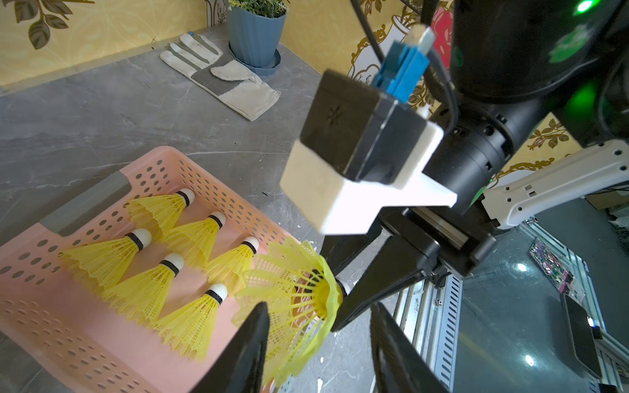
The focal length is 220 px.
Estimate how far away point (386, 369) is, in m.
0.078
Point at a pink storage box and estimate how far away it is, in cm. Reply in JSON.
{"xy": [101, 354], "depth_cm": 23.6}
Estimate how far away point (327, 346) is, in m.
0.333
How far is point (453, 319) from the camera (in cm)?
42.9
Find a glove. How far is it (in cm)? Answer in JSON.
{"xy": [210, 67], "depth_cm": 51.1}
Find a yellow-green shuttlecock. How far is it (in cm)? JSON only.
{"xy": [186, 326], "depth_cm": 24.9}
